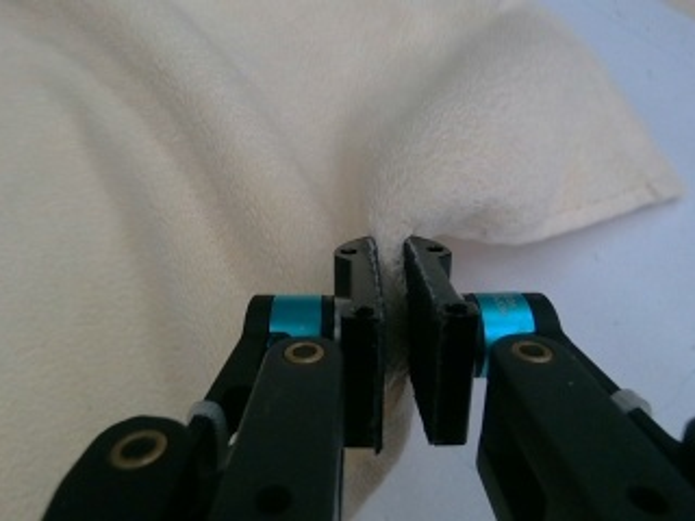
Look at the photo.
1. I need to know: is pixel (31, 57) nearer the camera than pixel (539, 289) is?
no
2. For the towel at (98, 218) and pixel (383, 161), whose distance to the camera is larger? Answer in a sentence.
The towel at (98, 218) is more distant.
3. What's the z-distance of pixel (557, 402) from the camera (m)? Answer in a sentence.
It's about 0.061 metres away.
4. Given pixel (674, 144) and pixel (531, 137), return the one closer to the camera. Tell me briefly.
Pixel (531, 137), by the look of it.
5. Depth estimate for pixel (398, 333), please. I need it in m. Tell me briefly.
Somewhere near 0.103 metres.
